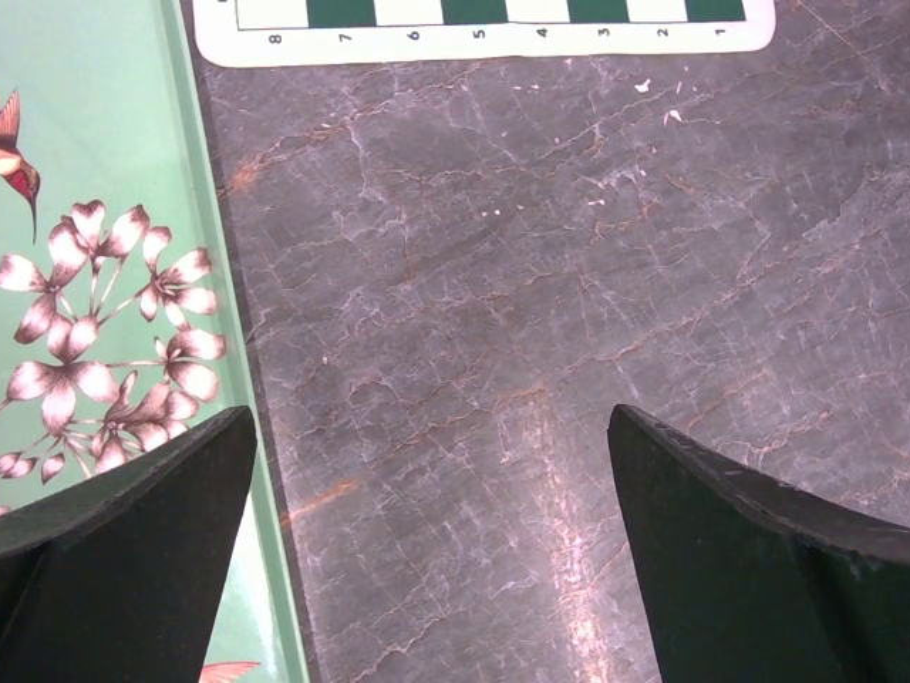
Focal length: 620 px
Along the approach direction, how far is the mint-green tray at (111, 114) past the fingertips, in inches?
8.0
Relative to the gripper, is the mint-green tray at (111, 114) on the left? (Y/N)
Y
